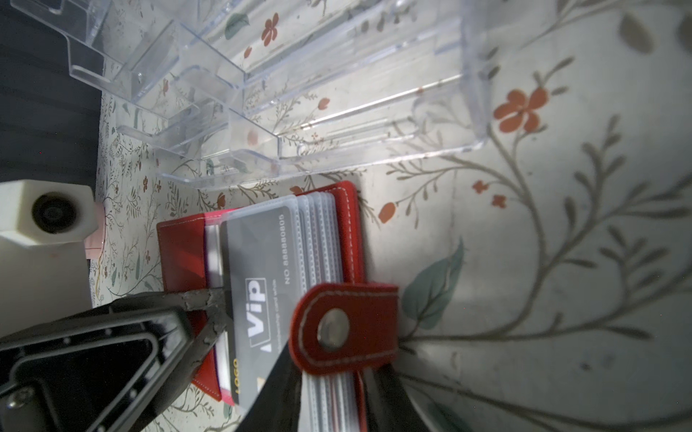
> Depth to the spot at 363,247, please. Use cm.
approximately 10.4cm
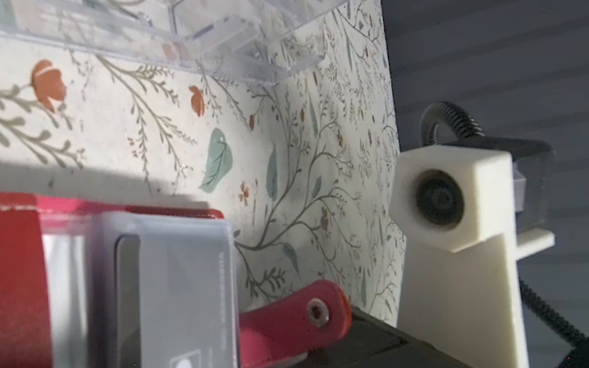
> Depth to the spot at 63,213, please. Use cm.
approximately 8.8cm
